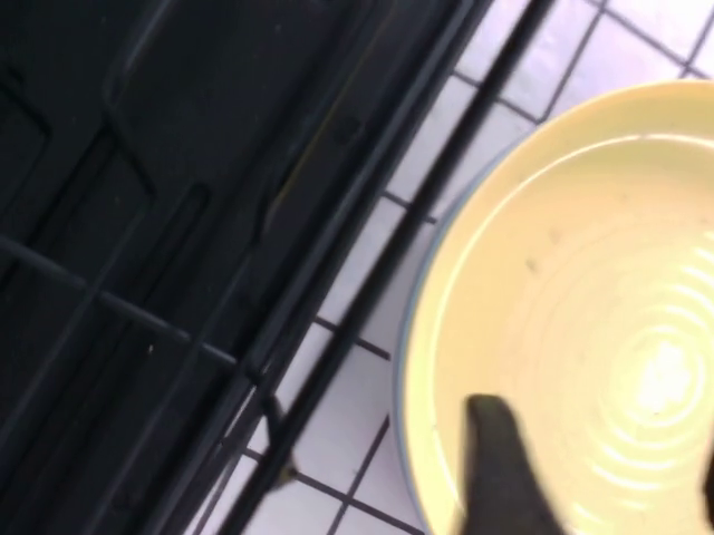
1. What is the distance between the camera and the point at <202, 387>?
Approximately 0.210 m
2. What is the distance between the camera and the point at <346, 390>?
Approximately 0.229 m
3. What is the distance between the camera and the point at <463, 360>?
Approximately 0.211 m
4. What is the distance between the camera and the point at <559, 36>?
Approximately 0.249 m
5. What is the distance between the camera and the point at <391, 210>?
Approximately 0.234 m
